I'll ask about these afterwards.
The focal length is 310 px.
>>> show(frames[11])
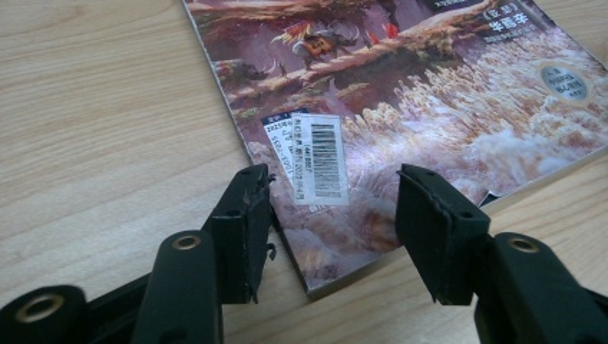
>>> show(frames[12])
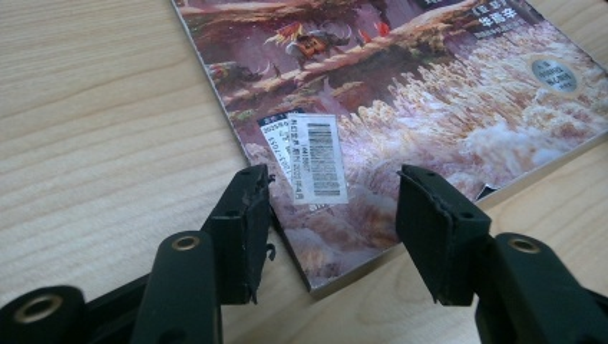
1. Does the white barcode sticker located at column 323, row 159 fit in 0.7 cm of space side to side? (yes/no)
no
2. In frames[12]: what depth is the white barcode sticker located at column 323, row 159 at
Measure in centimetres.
Approximately 10.9 cm.
